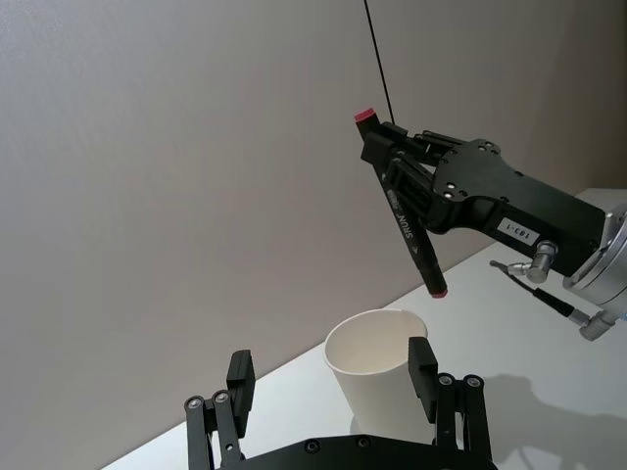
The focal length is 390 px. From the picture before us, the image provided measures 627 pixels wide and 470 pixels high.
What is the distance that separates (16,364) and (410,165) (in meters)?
0.42

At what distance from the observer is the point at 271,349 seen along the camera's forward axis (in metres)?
0.51

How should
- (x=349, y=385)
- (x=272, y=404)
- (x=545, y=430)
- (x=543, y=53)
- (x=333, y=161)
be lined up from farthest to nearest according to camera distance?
(x=543, y=53), (x=333, y=161), (x=272, y=404), (x=545, y=430), (x=349, y=385)

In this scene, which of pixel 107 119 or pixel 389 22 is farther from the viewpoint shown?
pixel 389 22

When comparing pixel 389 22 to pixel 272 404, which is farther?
pixel 389 22

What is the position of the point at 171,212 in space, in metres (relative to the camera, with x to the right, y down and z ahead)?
(-0.159, -0.018, 0.425)

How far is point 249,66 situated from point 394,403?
0.38 meters

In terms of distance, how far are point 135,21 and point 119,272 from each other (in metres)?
0.26

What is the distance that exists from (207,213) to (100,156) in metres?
0.12

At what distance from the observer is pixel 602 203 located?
2.282 feet

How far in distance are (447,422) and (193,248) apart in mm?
358

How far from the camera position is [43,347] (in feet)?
1.26

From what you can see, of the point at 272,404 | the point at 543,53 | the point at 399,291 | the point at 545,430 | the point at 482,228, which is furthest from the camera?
the point at 543,53

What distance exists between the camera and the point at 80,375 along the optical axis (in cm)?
40.4

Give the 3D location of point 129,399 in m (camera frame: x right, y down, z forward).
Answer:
(-0.209, 0.192, 0.430)

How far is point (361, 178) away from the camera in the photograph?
53.1 cm

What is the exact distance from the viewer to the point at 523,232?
0.710ft

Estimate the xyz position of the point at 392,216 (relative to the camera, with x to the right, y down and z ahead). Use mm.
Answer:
(112, -18, 564)

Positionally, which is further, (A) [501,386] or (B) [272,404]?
(B) [272,404]

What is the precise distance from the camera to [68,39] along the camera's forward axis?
1.182ft

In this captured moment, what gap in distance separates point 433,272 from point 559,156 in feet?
1.93

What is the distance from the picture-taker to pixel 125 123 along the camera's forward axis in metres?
0.39

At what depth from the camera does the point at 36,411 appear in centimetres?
38.9
